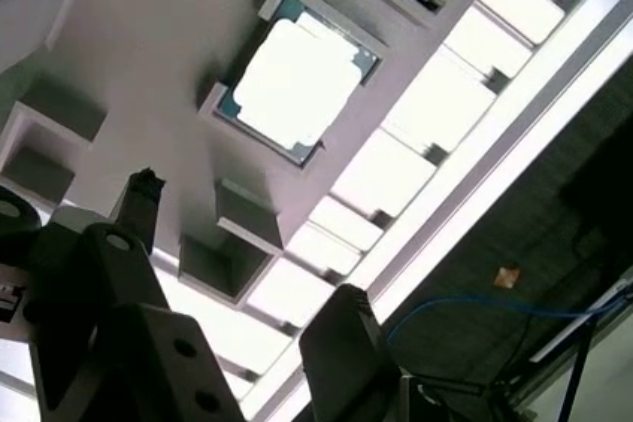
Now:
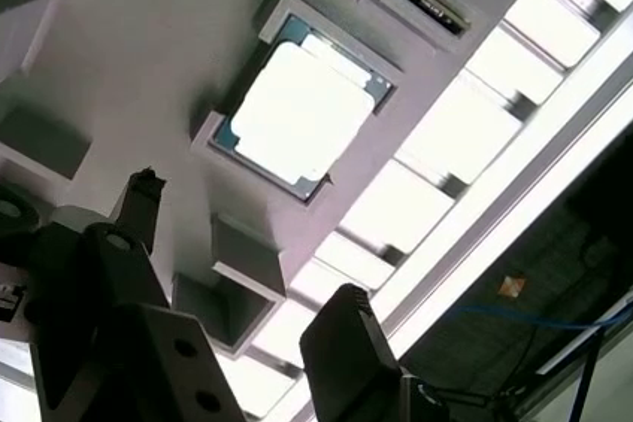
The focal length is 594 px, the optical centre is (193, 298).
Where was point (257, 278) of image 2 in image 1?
[257, 232]
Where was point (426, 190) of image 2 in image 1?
[410, 157]
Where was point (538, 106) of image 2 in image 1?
[510, 80]
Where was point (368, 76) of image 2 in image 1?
[355, 50]
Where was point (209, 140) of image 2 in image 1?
[214, 110]
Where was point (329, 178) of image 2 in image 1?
[322, 144]
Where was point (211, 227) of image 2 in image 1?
[214, 191]
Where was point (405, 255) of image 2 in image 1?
[392, 219]
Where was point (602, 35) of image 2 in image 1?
[566, 14]
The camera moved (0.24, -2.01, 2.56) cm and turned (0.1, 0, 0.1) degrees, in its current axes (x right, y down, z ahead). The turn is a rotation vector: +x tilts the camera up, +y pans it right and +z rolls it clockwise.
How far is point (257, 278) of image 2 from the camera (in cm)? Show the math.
In image 1: (257, 232)
Lens distortion: small
Without the rotation = (257, 232) rotated by (-0.1, 0, -0.1) degrees = (257, 233)
Shift in y = 233 − 278 = -45 px
Pixels from centre = 233 − 298 = -65 px
Depth = (focal length × move down − pixels from centre × move ahead) ÷ shift = (594 × (-2.01) − (-65) × 2.56) ÷ (-45) = (-1193.94 − (-166.4)) ÷ (-45) = -1027.54 ÷ (-45) = 22.8 cm
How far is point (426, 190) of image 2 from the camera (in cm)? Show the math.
In image 1: (410, 157)
Lens distortion: small
Without the rotation = (410, 157) rotated by (-0.1, 0, -0.1) degrees = (410, 158)
Shift in y = 158 − 190 = -32 px
Pixels from centre = 158 − 298 = -140 px
Depth = (focal length × move down − pixels from centre × move ahead) ÷ shift = (594 × (-2.01) − (-140) × 2.56) ÷ (-32) = (-1193.94 − (-358.4)) ÷ (-32) = -835.54 ÷ (-32) = 26.1 cm
